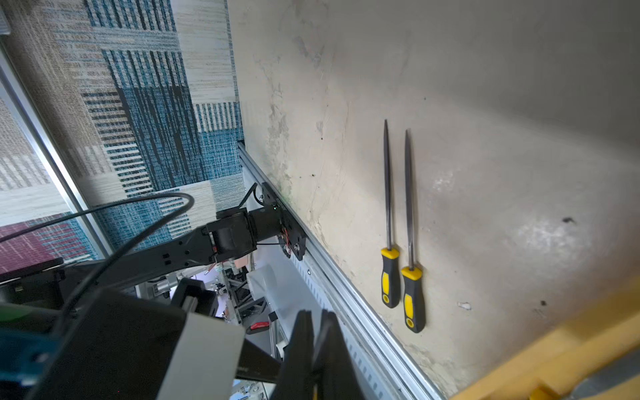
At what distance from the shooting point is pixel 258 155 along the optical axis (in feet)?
1.797

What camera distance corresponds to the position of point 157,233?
27.21 inches

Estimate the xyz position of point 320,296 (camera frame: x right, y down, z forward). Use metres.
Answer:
(0.008, 0.168, 0.410)

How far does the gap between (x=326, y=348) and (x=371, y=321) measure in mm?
257

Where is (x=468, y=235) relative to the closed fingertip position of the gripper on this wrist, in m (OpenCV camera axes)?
(0.108, -0.026, 0.065)

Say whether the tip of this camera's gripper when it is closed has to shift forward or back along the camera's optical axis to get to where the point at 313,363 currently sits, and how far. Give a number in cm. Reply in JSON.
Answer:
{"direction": "back", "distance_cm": 2.7}

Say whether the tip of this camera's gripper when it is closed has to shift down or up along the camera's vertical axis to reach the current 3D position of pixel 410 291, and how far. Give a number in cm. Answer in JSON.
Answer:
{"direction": "down", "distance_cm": 2.9}

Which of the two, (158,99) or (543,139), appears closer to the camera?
(543,139)

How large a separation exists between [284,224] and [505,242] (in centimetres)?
37.3

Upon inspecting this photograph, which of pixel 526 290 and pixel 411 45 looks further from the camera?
pixel 411 45

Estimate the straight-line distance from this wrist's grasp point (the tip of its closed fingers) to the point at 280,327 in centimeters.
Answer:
81.4

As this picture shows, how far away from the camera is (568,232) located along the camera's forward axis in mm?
116

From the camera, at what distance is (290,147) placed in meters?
0.379

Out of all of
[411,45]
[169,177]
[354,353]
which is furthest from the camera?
[169,177]

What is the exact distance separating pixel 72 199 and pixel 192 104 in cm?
33.8

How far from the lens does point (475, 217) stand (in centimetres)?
15.3

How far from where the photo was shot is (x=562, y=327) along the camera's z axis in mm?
74

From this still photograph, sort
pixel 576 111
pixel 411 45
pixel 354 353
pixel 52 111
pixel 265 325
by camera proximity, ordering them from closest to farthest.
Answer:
1. pixel 576 111
2. pixel 411 45
3. pixel 354 353
4. pixel 52 111
5. pixel 265 325

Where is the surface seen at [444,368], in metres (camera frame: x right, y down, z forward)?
(0.120, 0.149, 0.211)

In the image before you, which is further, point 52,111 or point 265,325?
point 265,325

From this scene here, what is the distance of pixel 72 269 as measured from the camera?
307 millimetres

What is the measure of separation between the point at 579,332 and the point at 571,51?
11.0 cm

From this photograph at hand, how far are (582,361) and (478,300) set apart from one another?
0.053 metres

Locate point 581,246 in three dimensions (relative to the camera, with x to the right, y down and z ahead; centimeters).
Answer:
(13.4, 2.3, 11.3)

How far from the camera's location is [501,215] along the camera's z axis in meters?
0.140

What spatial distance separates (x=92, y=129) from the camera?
1.645 ft

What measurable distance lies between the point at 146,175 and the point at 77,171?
5.12 inches
